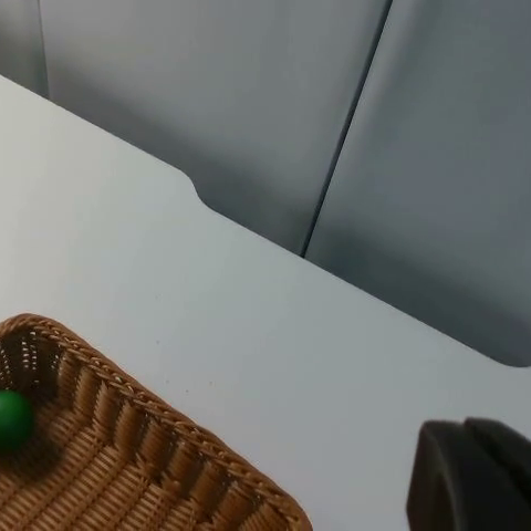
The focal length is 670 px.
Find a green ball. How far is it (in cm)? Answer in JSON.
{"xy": [3, 414], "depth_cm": 50.6}
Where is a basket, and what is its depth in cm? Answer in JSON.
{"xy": [112, 459], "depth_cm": 52.3}
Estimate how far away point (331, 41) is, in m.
0.584
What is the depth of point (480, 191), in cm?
59.9
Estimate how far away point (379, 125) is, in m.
0.611
